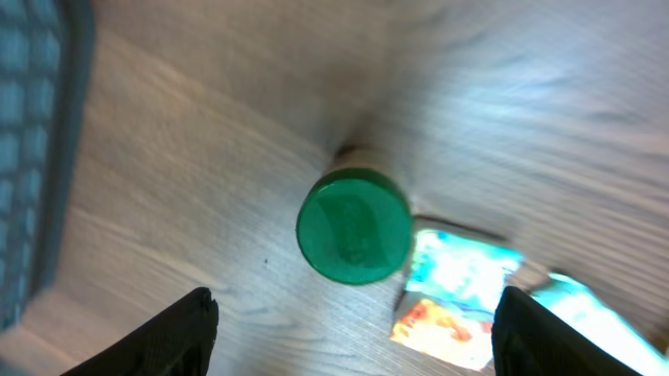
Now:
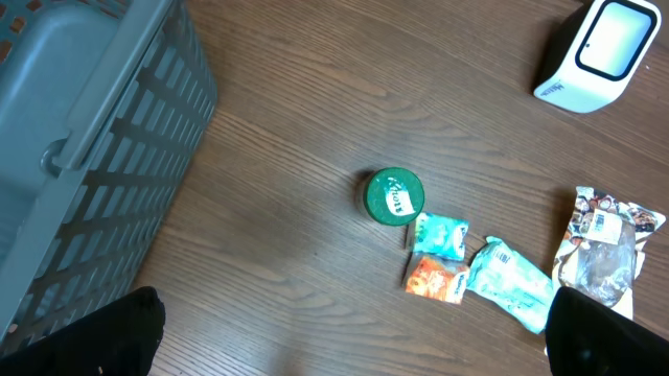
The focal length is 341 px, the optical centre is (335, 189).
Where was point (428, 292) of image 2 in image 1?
[426, 349]
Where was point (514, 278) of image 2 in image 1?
hidden
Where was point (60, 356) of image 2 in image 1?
on the gripper
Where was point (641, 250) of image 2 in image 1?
out of view
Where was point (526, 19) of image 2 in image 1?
out of view
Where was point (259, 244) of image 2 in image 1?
[190, 241]
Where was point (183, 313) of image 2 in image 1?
[116, 307]
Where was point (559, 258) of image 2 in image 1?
out of view
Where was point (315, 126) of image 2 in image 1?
[255, 61]
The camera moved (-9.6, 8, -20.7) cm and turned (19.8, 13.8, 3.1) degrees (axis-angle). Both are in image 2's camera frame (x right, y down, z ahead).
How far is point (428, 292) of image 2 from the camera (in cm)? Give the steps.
In image 1: (426, 349)
Lens distortion: small
With the camera's turn undone = (426, 349) rotated by (-19.8, -13.8, -3.1) degrees = (367, 512)
Disparity in y = 512 - 292 = 220 px
Pixels from centre = 512 - 189 = 323 px
Depth = (focal length * move down - pixels from centre * move ahead) / disparity = (341 * 8 - 323 * (-20.7)) / 220 = (2728 - (-6686.1)) / 220 = 9414.1 / 220 = 42.8 cm
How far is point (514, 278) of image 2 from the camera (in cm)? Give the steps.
In image 1: hidden, so can't triangulate
Depth by eye ~ 44.3 cm
